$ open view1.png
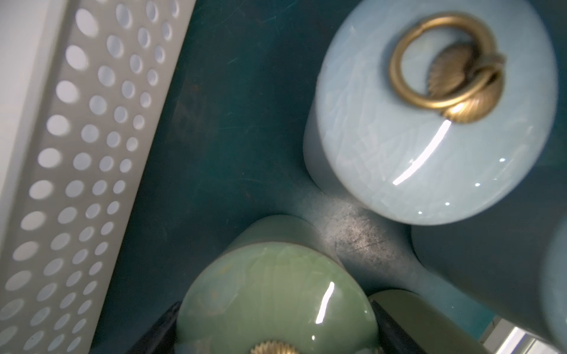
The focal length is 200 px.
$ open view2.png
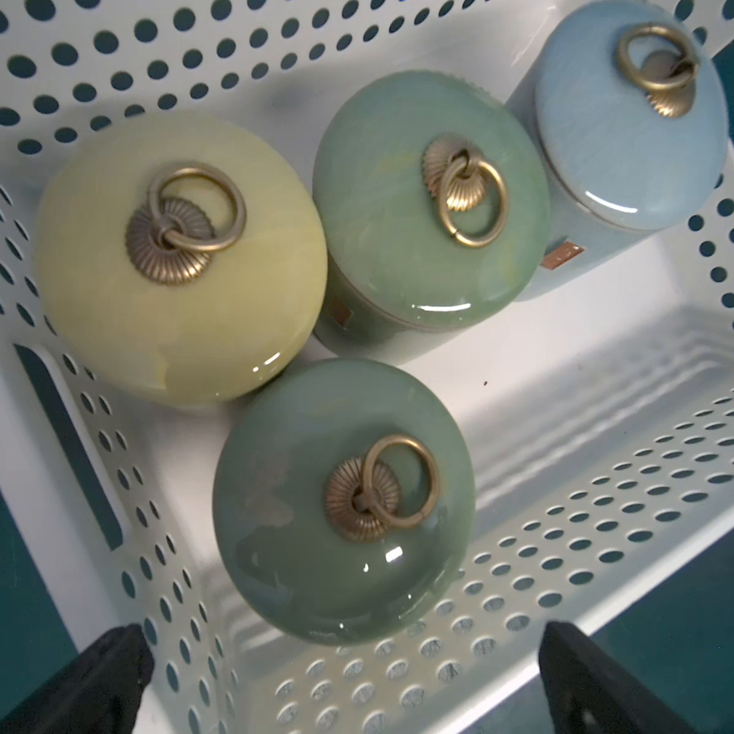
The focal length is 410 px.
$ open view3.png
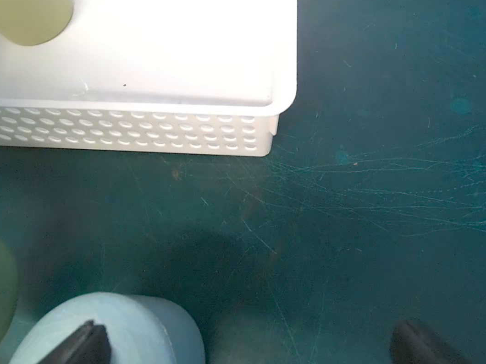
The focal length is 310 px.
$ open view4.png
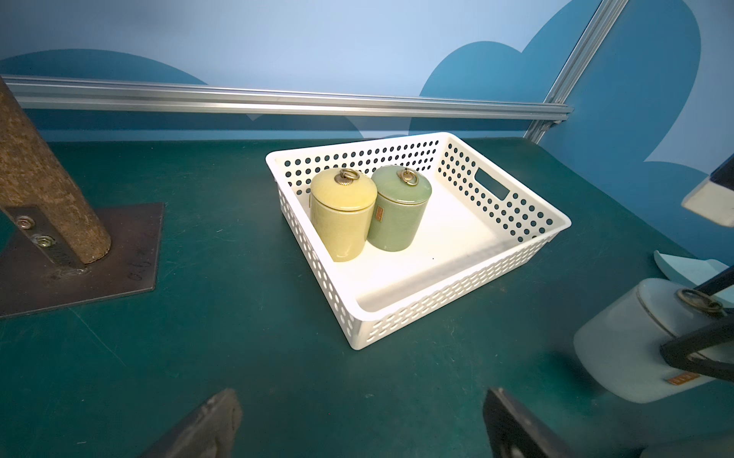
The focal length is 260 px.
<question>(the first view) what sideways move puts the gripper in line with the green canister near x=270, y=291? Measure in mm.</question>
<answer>3 mm to the left.</answer>
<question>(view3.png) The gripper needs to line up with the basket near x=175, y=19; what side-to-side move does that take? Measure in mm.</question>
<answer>77 mm to the left.</answer>
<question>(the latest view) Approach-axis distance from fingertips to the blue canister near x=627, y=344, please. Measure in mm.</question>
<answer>102 mm.</answer>
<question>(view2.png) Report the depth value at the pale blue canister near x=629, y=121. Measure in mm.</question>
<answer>133 mm.</answer>
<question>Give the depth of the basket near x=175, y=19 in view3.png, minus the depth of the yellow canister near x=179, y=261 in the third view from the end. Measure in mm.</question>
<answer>230 mm.</answer>
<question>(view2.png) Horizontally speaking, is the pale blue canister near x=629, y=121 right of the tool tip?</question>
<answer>Yes.</answer>
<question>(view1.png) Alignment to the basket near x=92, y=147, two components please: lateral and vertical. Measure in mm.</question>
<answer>93 mm to the left, 62 mm up.</answer>
